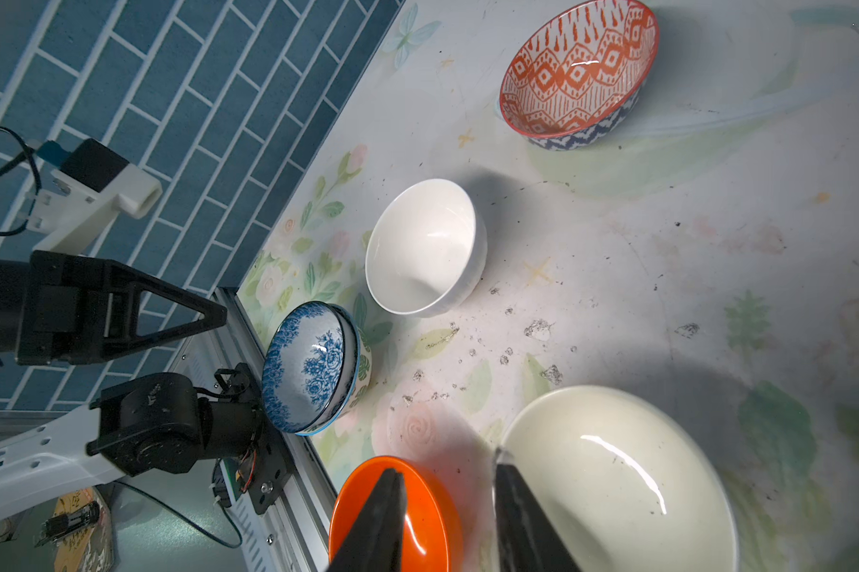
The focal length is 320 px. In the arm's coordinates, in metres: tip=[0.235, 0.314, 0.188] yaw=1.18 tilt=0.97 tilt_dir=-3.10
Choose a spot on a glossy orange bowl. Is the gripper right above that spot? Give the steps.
Glossy orange bowl: at (434, 544)
Where the gripper would land: (566, 452)
Error right in the picture ≈ -0.109 m
Error up in the picture ≈ -0.064 m
Picture right, in the arm's axes = (cos(yaw), sin(yaw)) = (cos(1.18), sin(1.18)) = (0.381, 0.925)
Picture up, in the arm's axes = (-sin(yaw), cos(yaw)) = (-0.925, 0.381)
Move = error right × picture right + error up × picture up = -0.109 × (0.381, 0.925) + (-0.064) × (-0.925, 0.381) = (0.018, -0.125) m
Goal = tip + move = (0.235, 0.314) + (0.018, -0.125) = (0.253, 0.189) m
Length of the move = √(0.018² + (-0.125)²) = 0.126 m
Lined up (within 0.02 m)? 0.126 ≥ 0.02, so no
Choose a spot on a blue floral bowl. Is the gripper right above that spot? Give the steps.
Blue floral bowl: at (306, 359)
Where the gripper would land: (566, 452)
Error right in the picture ≈ -0.258 m
Error up in the picture ≈ 0.082 m
Picture right, in the arm's axes = (cos(yaw), sin(yaw)) = (cos(1.18), sin(1.18)) = (0.381, 0.925)
Picture up, in the arm's axes = (-sin(yaw), cos(yaw)) = (-0.925, 0.381)
Move = error right × picture right + error up × picture up = -0.258 × (0.381, 0.925) + 0.082 × (-0.925, 0.381) = (-0.174, -0.207) m
Goal = tip + move = (0.235, 0.314) + (-0.174, -0.207) = (0.061, 0.107) m
Length of the move = √((-0.174)² + (-0.207)²) = 0.270 m
Lined up (within 0.02 m)? 0.270 ≥ 0.02, so no
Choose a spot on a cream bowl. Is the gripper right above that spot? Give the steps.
Cream bowl: at (427, 243)
Where the gripper would land: (566, 452)
Error right in the picture ≈ -0.106 m
Error up in the picture ≈ 0.180 m
Picture right, in the arm's axes = (cos(yaw), sin(yaw)) = (cos(1.18), sin(1.18)) = (0.381, 0.925)
Picture up, in the arm's axes = (-sin(yaw), cos(yaw)) = (-0.925, 0.381)
Move = error right × picture right + error up × picture up = -0.106 × (0.381, 0.925) + 0.180 × (-0.925, 0.381) = (-0.207, -0.029) m
Goal = tip + move = (0.235, 0.314) + (-0.207, -0.029) = (0.028, 0.285) m
Length of the move = √((-0.207)² + (-0.029)²) = 0.209 m
Lined up (within 0.02 m)? 0.209 ≥ 0.02, so no
